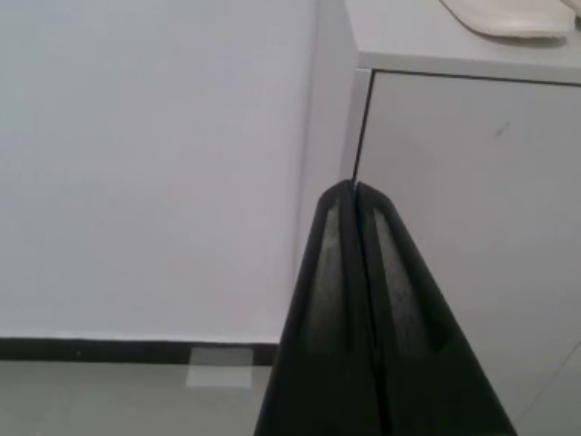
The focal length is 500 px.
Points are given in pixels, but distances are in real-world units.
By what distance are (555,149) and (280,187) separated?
369 millimetres

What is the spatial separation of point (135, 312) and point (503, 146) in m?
0.624

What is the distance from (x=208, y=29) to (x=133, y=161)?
7.03 inches

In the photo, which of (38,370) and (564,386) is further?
(38,370)

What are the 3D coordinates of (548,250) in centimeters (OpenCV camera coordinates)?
(16.3, 2.0, 30.8)

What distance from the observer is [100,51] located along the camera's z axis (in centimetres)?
48.0

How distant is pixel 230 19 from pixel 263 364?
1.822 feet

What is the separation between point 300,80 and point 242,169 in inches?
5.01

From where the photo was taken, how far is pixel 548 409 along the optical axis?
0.468 m

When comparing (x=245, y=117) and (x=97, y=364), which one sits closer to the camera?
(x=245, y=117)

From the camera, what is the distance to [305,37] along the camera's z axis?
469 mm

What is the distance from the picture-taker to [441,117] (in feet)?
0.773

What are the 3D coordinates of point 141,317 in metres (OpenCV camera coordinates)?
(-0.221, 0.148, 0.753)

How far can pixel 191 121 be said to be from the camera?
53.1 centimetres

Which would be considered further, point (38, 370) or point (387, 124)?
point (38, 370)

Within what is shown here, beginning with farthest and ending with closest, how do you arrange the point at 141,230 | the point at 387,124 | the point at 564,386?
the point at 141,230
the point at 564,386
the point at 387,124

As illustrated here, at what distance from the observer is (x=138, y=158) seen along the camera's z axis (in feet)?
1.845

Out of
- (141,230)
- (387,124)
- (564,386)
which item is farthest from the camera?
(141,230)

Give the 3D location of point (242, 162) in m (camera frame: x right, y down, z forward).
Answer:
(-0.053, -0.061, 0.565)

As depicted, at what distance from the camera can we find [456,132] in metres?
0.242

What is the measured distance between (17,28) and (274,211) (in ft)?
1.049

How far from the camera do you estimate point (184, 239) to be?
643 millimetres

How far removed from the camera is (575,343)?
15.05 inches
